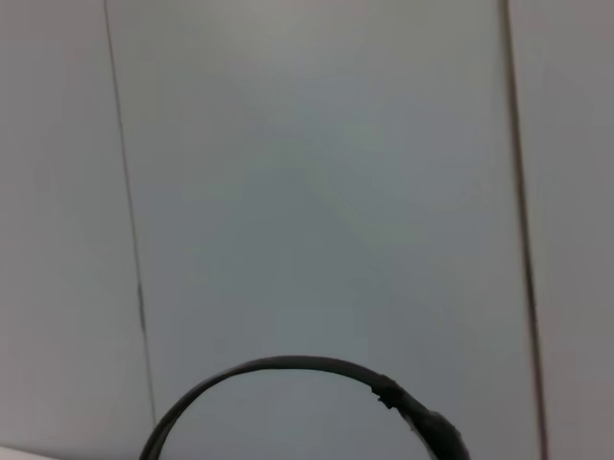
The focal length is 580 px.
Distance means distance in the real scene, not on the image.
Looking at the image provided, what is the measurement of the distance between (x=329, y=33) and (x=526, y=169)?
0.597 ft

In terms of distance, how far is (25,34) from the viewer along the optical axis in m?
0.65

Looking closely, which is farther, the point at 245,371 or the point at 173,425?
the point at 173,425

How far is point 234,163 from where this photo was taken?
0.51 metres

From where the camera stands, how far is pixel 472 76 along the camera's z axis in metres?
0.39

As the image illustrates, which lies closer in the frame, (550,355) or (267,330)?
(550,355)

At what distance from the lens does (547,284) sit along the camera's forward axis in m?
0.37

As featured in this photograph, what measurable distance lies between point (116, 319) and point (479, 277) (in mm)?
399

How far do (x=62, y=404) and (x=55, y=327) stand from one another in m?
0.09

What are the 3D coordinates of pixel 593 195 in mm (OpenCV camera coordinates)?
(169, -21, 355)

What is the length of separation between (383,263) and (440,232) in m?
0.05

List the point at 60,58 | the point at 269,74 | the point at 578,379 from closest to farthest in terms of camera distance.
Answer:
1. the point at 578,379
2. the point at 269,74
3. the point at 60,58

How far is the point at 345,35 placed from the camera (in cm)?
43.9

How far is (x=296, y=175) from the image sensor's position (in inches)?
18.74

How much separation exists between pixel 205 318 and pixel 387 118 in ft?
0.86

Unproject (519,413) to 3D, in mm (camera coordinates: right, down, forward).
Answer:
(138, 122, 392)

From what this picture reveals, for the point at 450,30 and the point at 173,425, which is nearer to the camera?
the point at 450,30

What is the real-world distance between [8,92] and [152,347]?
0.35 meters

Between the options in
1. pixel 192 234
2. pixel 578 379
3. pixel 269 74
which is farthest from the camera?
pixel 192 234

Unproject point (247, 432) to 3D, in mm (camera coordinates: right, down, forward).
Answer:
(-61, 185, 536)

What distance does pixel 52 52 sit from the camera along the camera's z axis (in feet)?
2.08

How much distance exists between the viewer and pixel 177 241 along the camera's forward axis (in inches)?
22.27

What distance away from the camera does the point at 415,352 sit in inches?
16.93
